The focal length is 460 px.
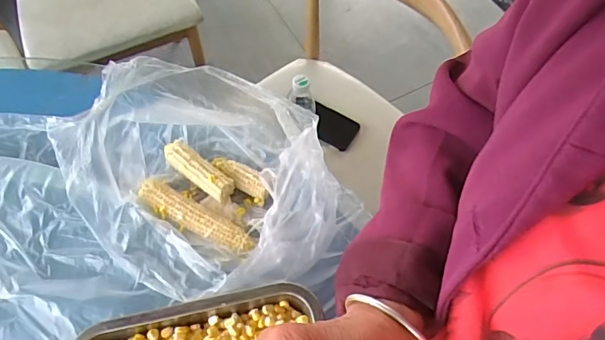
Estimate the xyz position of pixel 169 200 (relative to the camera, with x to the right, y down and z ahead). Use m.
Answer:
(-0.168, 0.039, 0.581)

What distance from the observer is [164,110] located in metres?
0.571

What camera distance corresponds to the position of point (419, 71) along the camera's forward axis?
1.628 m

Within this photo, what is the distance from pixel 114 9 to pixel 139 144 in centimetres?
82.0

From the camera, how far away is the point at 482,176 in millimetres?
261

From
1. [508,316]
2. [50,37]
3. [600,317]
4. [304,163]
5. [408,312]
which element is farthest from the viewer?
[50,37]

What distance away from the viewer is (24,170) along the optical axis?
60.6cm

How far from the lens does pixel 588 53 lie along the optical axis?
21.7 cm

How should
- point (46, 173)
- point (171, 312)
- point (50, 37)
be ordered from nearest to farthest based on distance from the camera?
point (171, 312)
point (46, 173)
point (50, 37)

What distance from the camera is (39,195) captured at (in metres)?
0.587

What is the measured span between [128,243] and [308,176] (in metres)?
0.231

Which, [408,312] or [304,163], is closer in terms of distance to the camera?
[408,312]

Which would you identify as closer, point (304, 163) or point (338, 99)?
point (304, 163)

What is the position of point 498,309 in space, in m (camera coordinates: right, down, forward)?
(0.096, 0.069, 0.227)

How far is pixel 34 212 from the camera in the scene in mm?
570

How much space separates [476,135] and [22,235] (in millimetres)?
528

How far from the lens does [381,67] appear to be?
62.40 inches

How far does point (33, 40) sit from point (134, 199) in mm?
885

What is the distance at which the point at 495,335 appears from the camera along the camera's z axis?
9.03 inches

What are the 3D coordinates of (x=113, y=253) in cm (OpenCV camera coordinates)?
(-21.8, 9.7, 52.8)

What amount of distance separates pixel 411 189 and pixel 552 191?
0.514 feet

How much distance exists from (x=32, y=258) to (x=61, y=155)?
14.9 cm
